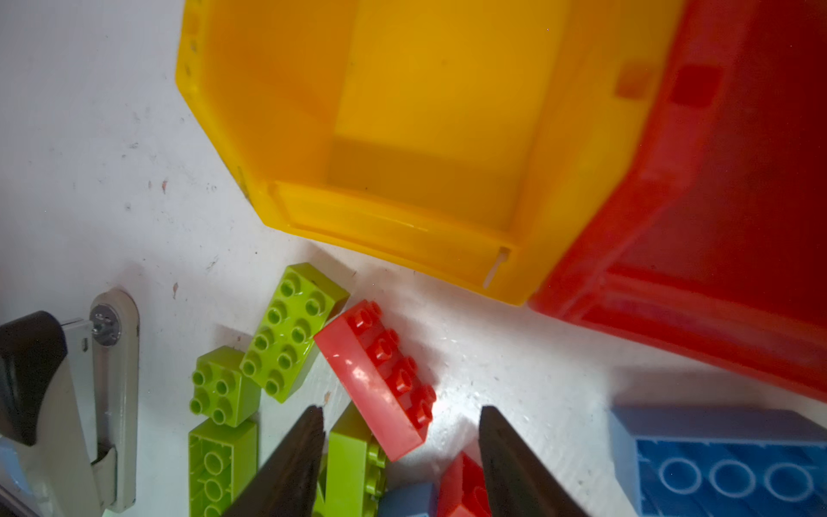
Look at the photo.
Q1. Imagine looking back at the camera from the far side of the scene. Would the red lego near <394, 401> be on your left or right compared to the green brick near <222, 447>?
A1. Left.

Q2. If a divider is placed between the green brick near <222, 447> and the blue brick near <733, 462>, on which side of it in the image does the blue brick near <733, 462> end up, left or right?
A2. Right.

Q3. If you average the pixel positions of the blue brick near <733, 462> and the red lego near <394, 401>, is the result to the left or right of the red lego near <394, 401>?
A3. Right.

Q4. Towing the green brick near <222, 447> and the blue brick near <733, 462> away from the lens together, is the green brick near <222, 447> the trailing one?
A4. No.

